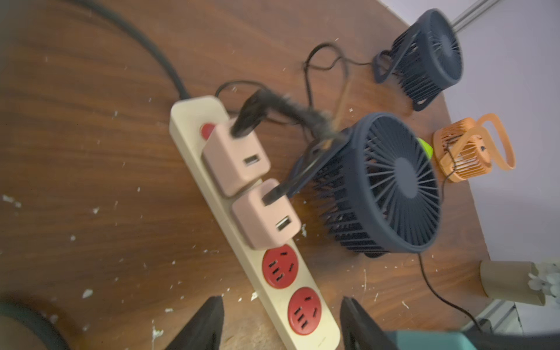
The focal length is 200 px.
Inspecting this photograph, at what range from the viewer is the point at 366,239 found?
181 millimetres

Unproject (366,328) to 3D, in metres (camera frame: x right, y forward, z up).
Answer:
(0.031, 0.069, -0.046)

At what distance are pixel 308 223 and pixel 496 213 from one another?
0.603 meters

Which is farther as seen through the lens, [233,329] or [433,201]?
[433,201]

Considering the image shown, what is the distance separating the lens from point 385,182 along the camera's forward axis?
0.572 feet

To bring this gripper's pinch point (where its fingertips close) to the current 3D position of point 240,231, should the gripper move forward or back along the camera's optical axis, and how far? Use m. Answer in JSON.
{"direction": "forward", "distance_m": 0.067}

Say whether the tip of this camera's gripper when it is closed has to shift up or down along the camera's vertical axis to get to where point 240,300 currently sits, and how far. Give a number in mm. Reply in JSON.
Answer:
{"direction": "down", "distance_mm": 48}

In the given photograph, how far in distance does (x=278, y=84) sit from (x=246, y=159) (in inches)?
6.84

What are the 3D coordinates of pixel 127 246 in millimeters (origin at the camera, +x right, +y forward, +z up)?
(-118, 152, -42)

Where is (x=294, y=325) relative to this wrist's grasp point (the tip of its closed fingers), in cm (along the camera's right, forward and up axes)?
(1.3, 7.6, -6.1)

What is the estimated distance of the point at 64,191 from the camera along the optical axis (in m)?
0.141

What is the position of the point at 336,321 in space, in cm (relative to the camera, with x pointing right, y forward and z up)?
(6.7, 23.1, -14.6)

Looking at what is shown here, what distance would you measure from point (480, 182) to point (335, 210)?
0.603 metres

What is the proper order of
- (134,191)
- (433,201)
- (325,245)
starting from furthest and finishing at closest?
(325,245) > (433,201) > (134,191)

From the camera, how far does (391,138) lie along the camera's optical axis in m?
0.192

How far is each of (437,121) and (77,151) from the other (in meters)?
0.710

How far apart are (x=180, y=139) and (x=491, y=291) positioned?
63.8 cm

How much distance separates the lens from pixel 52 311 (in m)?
0.124

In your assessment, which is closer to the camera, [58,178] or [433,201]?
[58,178]

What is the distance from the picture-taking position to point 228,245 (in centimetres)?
19.1

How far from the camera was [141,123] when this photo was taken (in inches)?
7.11

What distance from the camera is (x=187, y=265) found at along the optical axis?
17.0 cm

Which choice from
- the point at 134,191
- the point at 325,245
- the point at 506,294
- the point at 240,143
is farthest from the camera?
the point at 506,294

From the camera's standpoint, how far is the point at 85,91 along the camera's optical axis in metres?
0.164

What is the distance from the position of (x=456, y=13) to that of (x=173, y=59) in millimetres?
801

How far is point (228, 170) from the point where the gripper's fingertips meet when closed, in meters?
0.085

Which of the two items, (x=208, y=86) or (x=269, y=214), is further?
(x=208, y=86)
